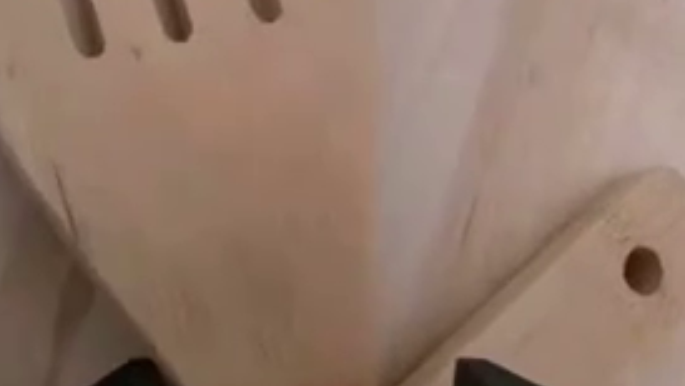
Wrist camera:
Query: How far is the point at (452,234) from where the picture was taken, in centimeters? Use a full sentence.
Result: The range from the camera to the point at (452,234) is 12.4 centimeters.
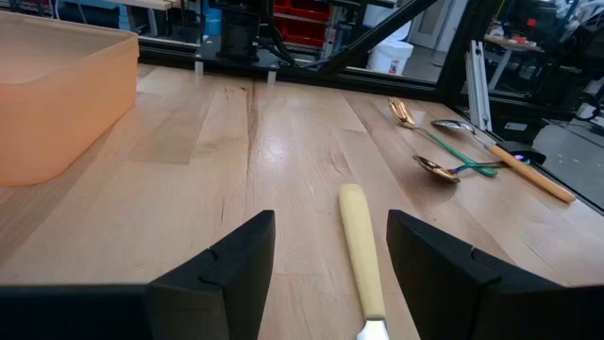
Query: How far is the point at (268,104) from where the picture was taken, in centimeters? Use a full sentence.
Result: The range from the camera to the point at (268,104) is 38.4 centimeters.
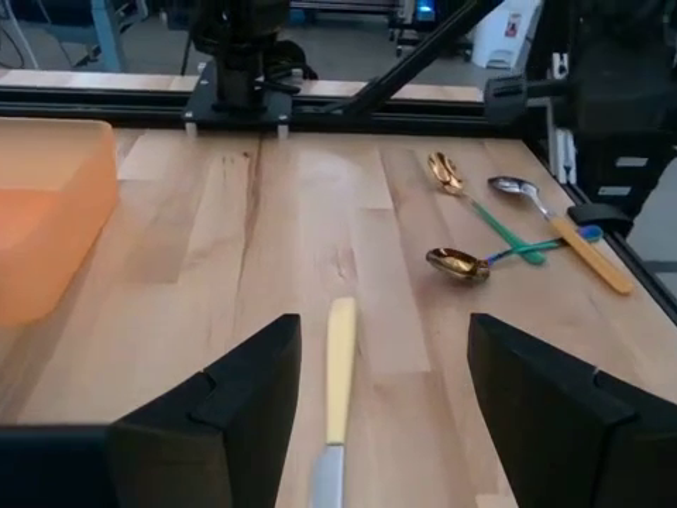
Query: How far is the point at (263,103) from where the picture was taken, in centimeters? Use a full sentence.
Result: The range from the camera to the point at (263,103) is 54.6 centimeters.
